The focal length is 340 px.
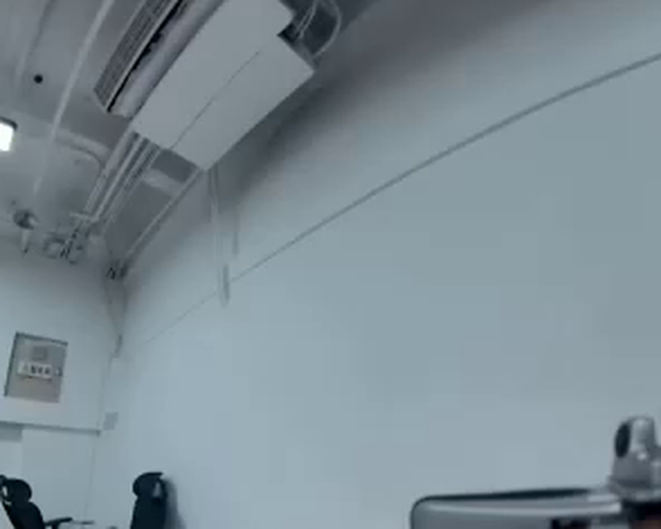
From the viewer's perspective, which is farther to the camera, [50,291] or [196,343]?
[50,291]

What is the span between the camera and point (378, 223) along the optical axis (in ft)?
4.152

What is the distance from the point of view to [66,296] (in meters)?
2.472

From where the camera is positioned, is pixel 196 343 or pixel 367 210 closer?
pixel 367 210

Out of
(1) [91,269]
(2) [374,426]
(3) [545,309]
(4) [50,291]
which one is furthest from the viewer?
(1) [91,269]

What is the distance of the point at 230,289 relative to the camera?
1719 mm

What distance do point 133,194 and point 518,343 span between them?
2.658 m

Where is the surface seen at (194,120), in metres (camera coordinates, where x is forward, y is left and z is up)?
(1.693, 0.657, 0.769)

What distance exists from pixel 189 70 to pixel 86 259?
2.213 metres

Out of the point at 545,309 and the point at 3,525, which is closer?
the point at 545,309

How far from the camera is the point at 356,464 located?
90.6 cm

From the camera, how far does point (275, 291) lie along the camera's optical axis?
1478 millimetres

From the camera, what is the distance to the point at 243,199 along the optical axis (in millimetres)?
1991

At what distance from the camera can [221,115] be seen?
1.707 meters

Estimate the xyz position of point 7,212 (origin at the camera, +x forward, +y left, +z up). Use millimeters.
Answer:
(2014, 2411, 594)

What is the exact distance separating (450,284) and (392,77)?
105.9 cm

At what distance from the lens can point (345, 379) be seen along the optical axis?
1.071 meters

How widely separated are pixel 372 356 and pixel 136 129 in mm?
1639

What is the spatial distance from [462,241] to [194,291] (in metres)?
1.518

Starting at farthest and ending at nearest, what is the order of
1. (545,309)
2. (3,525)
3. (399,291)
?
(3,525) > (399,291) > (545,309)

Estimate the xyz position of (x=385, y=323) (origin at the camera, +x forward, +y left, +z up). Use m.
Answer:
(1.077, -0.176, -0.178)

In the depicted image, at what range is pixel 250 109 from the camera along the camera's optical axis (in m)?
1.703

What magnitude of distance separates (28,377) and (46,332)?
0.420 m
